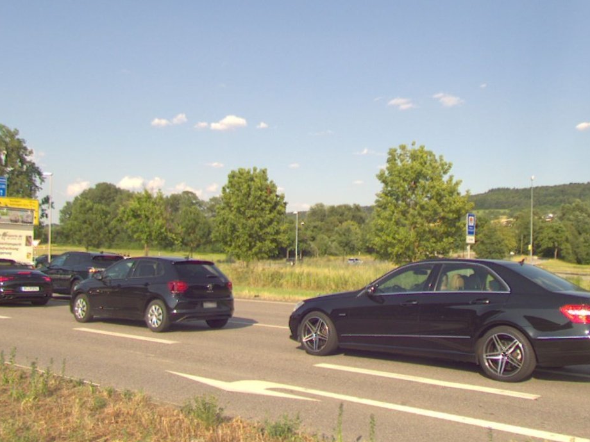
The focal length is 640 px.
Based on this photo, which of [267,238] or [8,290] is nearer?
[8,290]

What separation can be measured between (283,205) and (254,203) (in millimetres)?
2964

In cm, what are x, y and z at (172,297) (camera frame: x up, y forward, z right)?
(-136, 1168, -226)

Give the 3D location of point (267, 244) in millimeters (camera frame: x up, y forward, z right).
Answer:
(-1706, 47201, -2090)

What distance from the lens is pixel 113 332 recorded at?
12.2 m

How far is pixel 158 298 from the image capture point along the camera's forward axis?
1236 cm

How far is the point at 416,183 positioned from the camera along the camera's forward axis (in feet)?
124

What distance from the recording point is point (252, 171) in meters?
50.4

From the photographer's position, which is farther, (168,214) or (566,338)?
(168,214)

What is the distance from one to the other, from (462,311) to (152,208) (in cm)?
6384

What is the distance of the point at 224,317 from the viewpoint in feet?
41.2

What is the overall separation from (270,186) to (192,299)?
37.7 metres

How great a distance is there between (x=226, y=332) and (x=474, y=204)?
2686 centimetres

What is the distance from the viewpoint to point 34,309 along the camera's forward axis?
1762cm

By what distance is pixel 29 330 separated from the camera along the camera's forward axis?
39.8 feet

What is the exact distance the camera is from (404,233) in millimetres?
36640

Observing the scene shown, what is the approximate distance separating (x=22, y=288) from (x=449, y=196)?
25945 mm

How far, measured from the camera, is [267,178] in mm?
49310

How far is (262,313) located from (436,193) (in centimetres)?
2093

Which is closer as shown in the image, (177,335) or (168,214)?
(177,335)

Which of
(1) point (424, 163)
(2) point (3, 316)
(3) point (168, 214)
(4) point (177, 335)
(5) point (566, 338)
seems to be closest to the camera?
(5) point (566, 338)

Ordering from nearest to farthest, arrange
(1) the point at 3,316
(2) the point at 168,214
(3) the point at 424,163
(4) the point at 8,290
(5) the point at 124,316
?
1. (5) the point at 124,316
2. (1) the point at 3,316
3. (4) the point at 8,290
4. (3) the point at 424,163
5. (2) the point at 168,214

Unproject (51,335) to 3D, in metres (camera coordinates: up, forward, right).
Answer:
(-1.98, 11.27, -4.30)
